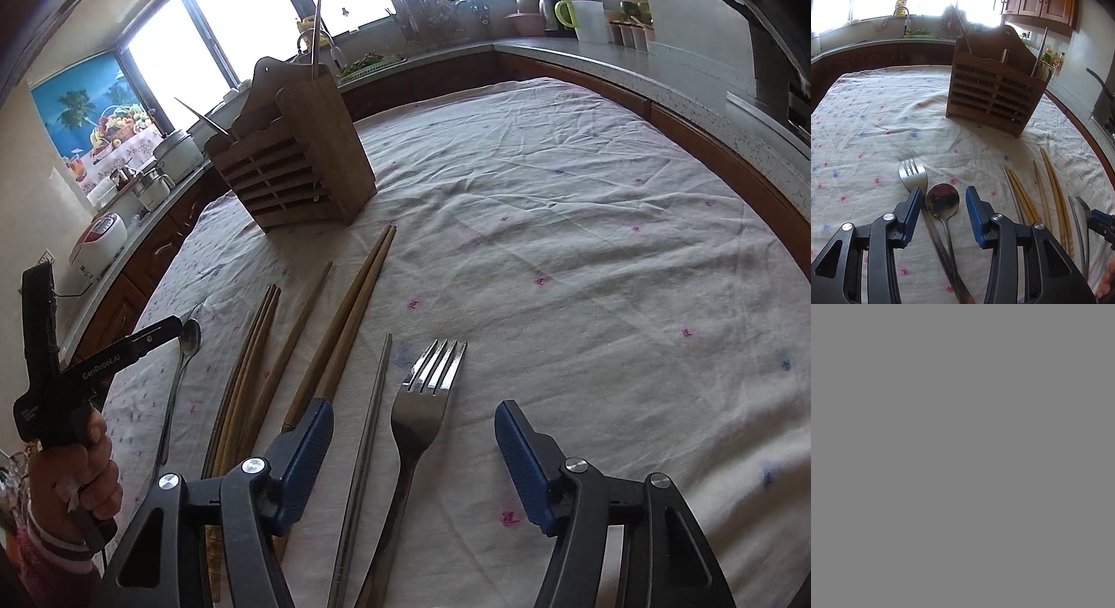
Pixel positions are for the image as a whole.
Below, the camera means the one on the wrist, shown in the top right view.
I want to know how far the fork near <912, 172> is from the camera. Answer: 14.6 cm
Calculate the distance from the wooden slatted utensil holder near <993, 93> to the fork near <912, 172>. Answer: 16.2 cm
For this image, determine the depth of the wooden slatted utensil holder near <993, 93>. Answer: 20.4 cm
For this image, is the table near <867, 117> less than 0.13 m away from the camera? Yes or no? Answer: no
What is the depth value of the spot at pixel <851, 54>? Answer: 67.7 cm
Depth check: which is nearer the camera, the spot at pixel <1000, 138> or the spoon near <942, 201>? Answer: the spoon near <942, 201>
